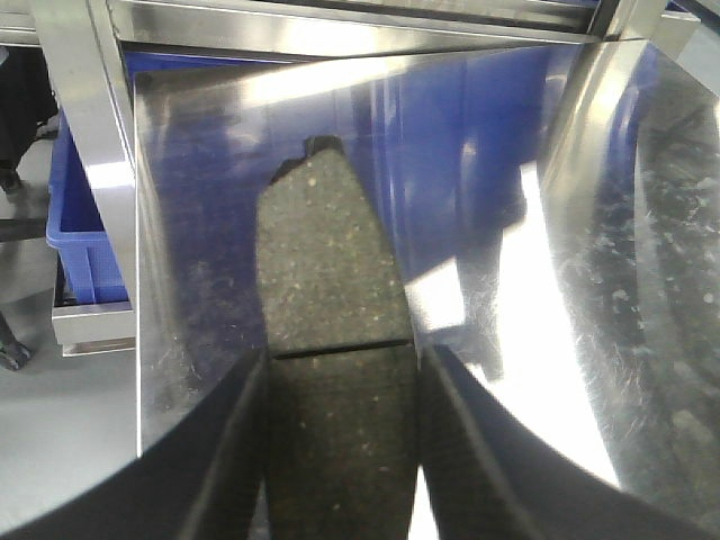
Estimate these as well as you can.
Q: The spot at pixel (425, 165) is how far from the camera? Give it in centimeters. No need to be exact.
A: Approximately 49 cm.
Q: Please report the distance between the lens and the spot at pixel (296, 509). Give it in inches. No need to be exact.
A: The spot at pixel (296, 509) sits about 4 in away.
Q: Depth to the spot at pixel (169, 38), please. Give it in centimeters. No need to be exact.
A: I'd say 54 cm.
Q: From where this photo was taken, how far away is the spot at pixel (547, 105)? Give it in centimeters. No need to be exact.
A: That's 57 cm.
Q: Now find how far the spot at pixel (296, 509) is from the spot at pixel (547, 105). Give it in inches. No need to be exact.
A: 22 in
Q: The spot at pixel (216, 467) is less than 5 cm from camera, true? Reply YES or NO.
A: NO
